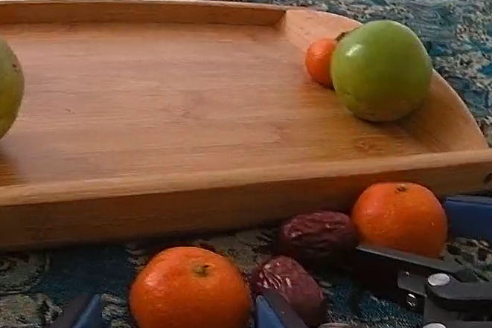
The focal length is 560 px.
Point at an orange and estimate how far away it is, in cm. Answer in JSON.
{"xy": [190, 298], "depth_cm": 15.7}
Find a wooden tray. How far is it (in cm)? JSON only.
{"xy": [166, 117], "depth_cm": 28.4}
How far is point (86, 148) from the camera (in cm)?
25.0
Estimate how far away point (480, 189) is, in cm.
26.2
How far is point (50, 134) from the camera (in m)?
0.254
